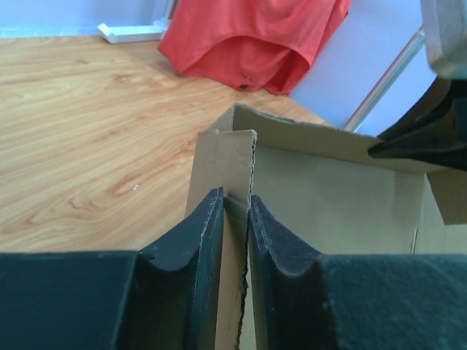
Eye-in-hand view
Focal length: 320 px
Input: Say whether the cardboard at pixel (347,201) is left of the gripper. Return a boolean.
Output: False
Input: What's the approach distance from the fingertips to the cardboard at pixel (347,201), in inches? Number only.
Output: 2.8
